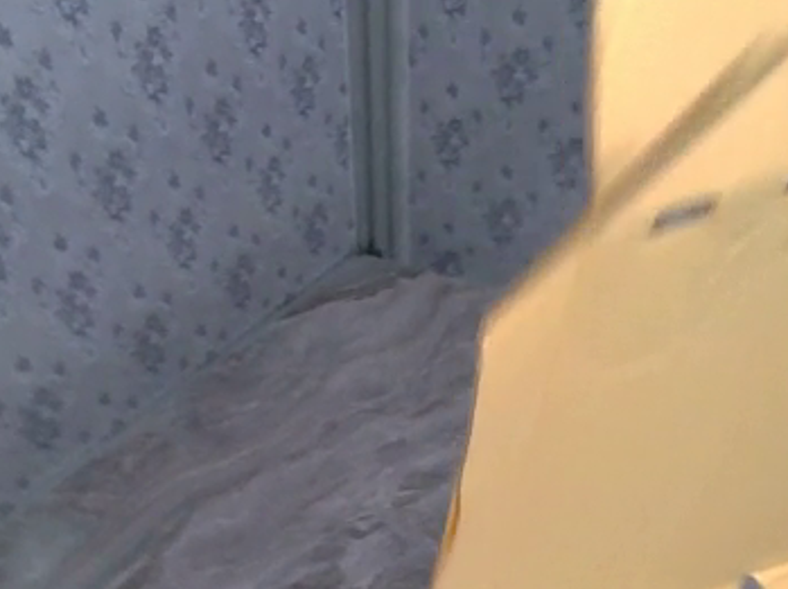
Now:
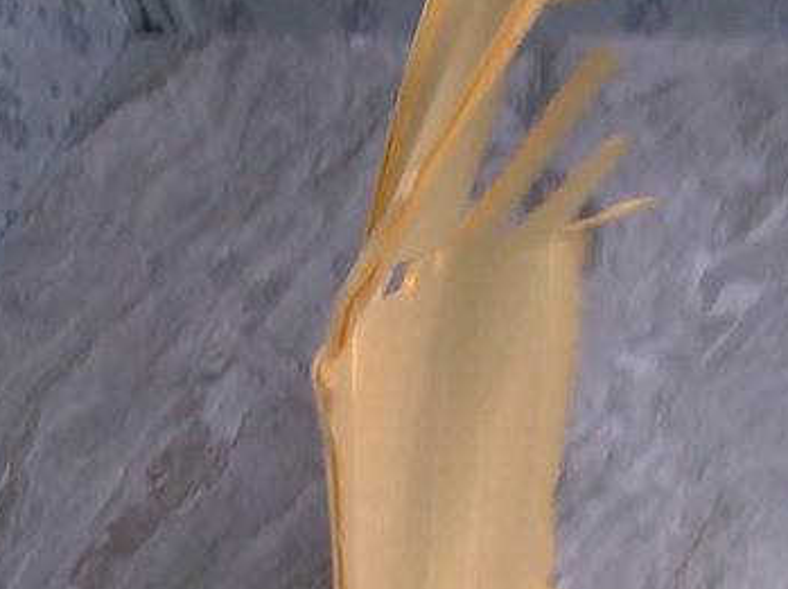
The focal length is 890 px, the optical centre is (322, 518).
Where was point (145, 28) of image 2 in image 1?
[368, 251]
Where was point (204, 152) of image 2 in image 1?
[396, 354]
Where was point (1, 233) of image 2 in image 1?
[199, 366]
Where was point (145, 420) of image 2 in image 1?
[285, 552]
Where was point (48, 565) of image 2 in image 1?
out of view
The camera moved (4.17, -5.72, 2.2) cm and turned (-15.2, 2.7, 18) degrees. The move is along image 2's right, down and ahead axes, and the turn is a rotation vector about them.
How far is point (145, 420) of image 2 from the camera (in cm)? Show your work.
In image 1: (285, 552)
Lens distortion: small
Corrected for the turn = (285, 552) rotated by (15.2, -2.7, -18) degrees = (217, 333)
Parallax in y = 333 - 420 = -87 px
Pixels from centre = 333 - 518 = -185 px
Depth = (focal length * move down - pixels from centre * move ahead) / parallax = (890 * (-5.72) - (-185) * 2.2) / (-87) = (-5090.8 - (-407)) / (-87) = -4683.8 / (-87) = 53.8 cm
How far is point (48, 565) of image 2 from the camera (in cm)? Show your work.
In image 1: out of view, so can't triangulate
Estimated depth ≈ 50.4 cm
